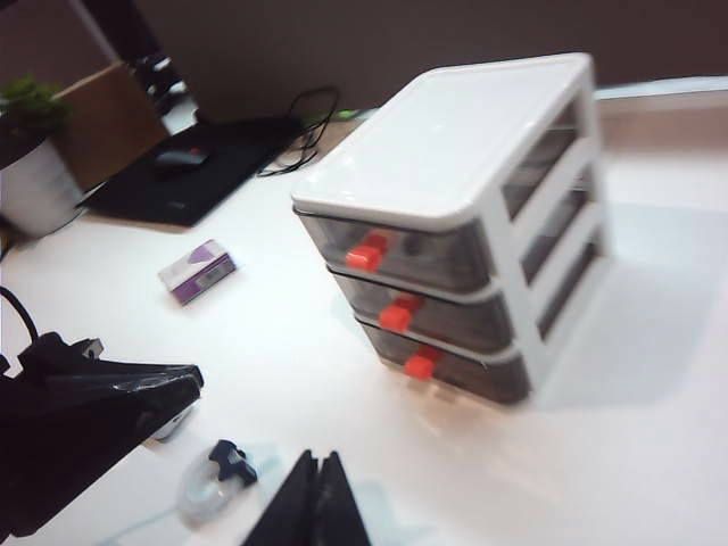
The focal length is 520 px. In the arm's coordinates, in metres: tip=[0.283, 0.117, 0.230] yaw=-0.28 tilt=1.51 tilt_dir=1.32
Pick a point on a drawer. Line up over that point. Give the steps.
Drawer: at (473, 327)
Where the gripper would land: below the image
Error right in the image ≈ 0.025 m
Error up in the image ≈ 0.167 m
Image right, in the arm's axes = (cos(yaw), sin(yaw)) = (cos(-0.28), sin(-0.28)) = (0.961, -0.276)
Image up, in the arm's axes = (-sin(yaw), cos(yaw)) = (0.276, 0.961)
Move = error right × image right + error up × image up = 0.025 × (0.961, -0.276) + 0.167 × (0.276, 0.961) = (0.070, 0.154) m
Target = tip + move = (0.283, 0.117) + (0.070, 0.154) = (0.353, 0.271) m
Length of the move = √(0.070² + 0.154²) = 0.169 m
Lined up already (within 0.02 m)? 0.169 ≥ 0.02, so no
